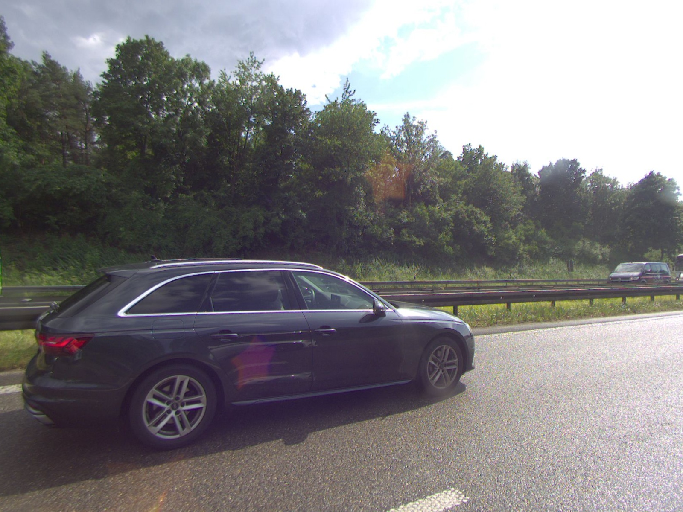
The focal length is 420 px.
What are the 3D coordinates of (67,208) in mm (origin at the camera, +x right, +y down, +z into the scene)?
(-20704, -3428, 31695)

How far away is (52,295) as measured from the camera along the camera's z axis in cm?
302

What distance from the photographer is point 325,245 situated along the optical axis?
1547 inches

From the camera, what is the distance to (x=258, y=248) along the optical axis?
3640 centimetres

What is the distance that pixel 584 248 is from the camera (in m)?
59.2

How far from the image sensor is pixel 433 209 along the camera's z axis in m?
46.0

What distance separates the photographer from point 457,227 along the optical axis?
47.2 meters

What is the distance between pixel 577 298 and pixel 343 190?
26.7 meters

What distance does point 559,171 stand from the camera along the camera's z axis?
63487 mm

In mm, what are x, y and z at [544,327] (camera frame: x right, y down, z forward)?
(4569, 1547, 9476)

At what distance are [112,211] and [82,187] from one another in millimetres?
2583

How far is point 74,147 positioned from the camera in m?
37.8

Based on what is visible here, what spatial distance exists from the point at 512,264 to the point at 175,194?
37294 mm

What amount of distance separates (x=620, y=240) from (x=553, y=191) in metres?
16.3

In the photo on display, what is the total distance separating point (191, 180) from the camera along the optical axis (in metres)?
41.6

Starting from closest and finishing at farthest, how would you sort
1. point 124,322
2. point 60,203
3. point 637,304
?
point 124,322
point 637,304
point 60,203

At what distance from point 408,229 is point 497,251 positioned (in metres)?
13.8

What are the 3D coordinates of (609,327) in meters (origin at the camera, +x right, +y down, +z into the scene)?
(6.10, 1.57, 9.58)

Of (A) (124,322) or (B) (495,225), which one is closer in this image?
(A) (124,322)

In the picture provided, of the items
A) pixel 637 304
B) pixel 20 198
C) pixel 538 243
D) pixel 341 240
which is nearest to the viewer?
pixel 637 304

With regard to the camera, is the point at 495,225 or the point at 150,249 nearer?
the point at 150,249

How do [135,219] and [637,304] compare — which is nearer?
[637,304]

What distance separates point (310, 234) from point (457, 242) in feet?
61.4
